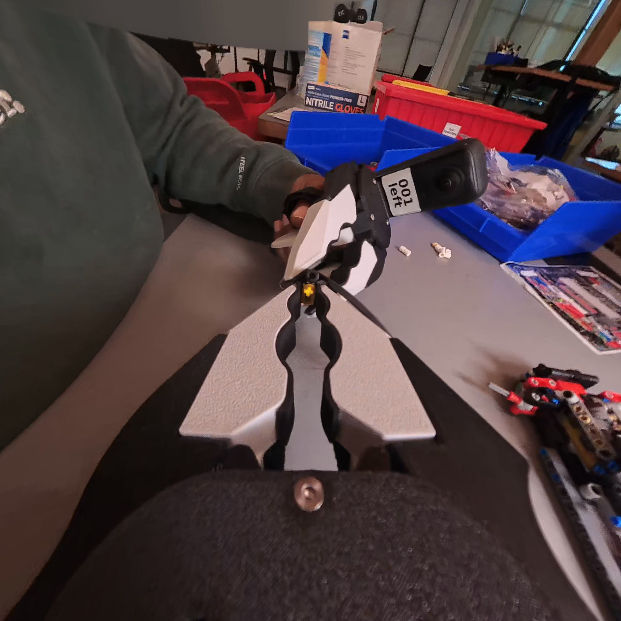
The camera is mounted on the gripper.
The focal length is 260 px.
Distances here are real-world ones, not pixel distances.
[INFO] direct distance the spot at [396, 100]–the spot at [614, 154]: 241.8 inches.
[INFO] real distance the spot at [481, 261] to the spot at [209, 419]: 17.5 inches.
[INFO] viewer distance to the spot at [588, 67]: 87.0 inches.
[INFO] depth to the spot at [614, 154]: 163.4 inches.
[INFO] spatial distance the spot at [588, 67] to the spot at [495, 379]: 143.0 inches.
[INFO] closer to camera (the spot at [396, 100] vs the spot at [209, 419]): The spot at [209, 419].
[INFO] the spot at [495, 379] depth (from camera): 9.4 inches.
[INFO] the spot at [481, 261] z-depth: 15.5 inches.
